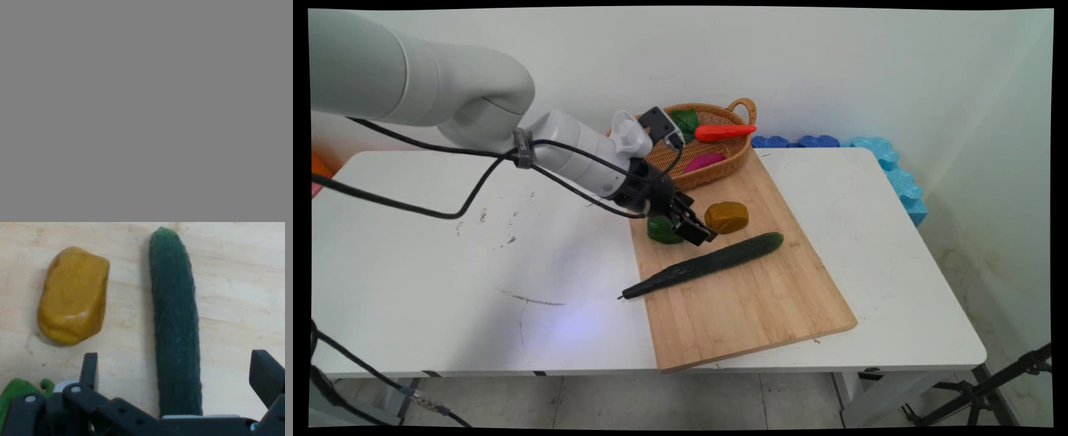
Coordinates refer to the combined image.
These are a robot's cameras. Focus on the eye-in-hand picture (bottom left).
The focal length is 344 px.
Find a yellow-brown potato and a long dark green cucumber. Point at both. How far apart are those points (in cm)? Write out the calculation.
Yellow-brown potato: pixel (73, 297), depth ≈ 28.4 cm
Long dark green cucumber: pixel (176, 317), depth ≈ 29.7 cm
Offset across the image ≈ 8.8 cm
Depth offset = 29.7 - 28.4 = 1.3 cm
Total distance = √(offset across the image² + depth offset²) = √(8.8² + 1.3²) = 8.9 cm
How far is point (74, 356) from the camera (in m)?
0.32
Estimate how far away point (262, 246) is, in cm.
38.3
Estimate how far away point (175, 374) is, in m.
0.28
